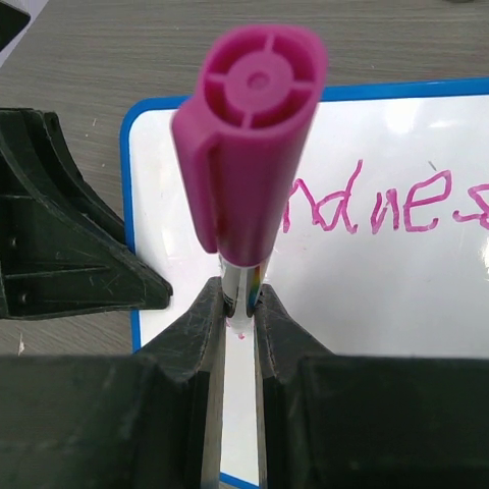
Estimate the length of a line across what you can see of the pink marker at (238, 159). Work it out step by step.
Real span ~ 1.6 cm
Edges: (173, 139), (293, 177)
Span in pixels = sqrt((293 - 173)**2 + (177 - 139)**2) = 126 px
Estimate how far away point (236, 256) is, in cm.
7.5
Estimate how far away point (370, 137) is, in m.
0.156
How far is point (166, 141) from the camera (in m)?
0.199
